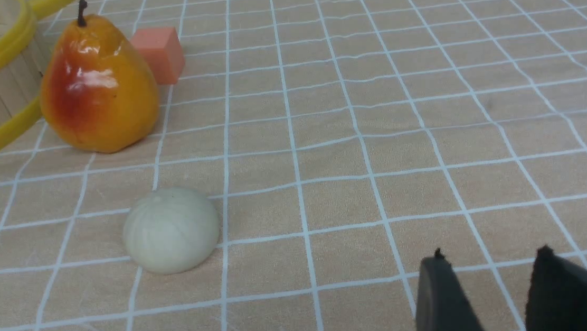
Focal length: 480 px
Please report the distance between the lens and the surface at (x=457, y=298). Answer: 0.092 m.
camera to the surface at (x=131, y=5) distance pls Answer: 0.562 m.
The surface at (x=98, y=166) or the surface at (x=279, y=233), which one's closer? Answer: The surface at (x=279, y=233).
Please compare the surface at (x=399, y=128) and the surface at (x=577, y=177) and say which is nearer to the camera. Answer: The surface at (x=577, y=177).
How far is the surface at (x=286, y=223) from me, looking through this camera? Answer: 0.289 m.
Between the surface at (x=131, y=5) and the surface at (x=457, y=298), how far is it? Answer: 0.560 m.
